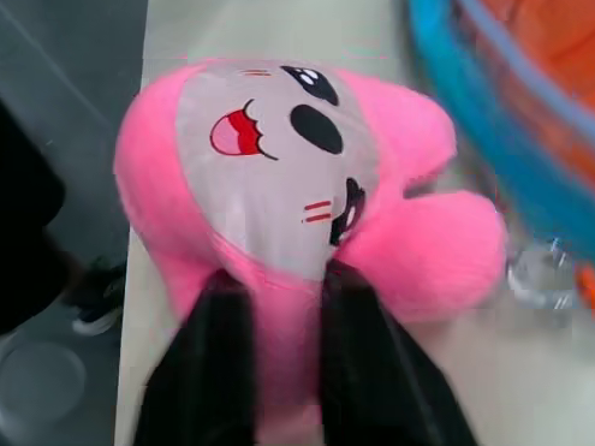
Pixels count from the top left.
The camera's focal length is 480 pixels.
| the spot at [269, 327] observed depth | 8.2cm |
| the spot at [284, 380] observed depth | 8.5cm |
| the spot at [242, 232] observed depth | 8.3cm |
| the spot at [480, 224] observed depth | 10.7cm |
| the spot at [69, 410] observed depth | 27.8cm |
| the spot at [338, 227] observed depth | 9.5cm |
